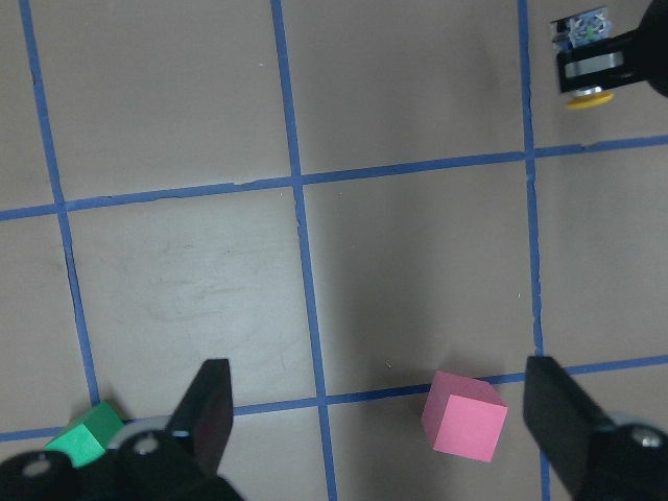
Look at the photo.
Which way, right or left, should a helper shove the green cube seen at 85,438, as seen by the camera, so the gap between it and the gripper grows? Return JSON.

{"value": "left"}

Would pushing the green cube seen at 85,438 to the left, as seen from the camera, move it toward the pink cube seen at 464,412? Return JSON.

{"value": "no"}

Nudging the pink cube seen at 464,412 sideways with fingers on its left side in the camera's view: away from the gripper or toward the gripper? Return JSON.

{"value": "away from the gripper"}

